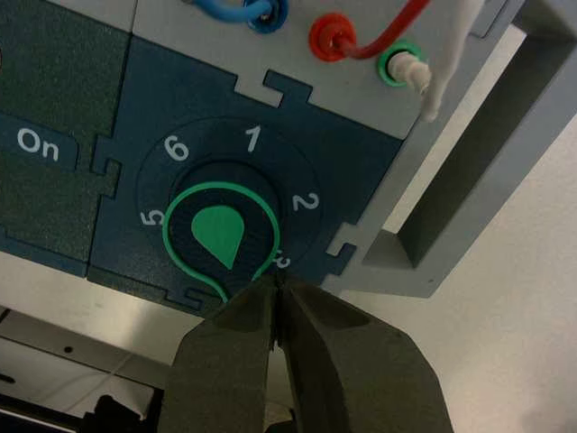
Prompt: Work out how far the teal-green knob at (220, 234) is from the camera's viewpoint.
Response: around 12.9cm

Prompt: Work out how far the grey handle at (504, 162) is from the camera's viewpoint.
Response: around 14.1cm

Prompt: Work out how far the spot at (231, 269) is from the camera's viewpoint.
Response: around 13.9cm

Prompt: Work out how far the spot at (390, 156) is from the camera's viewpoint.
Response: around 13.9cm

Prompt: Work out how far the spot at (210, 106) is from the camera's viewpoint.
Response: around 13.0cm

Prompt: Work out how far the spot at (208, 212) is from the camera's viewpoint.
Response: around 12.6cm

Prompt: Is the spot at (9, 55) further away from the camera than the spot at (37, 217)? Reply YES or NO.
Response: NO

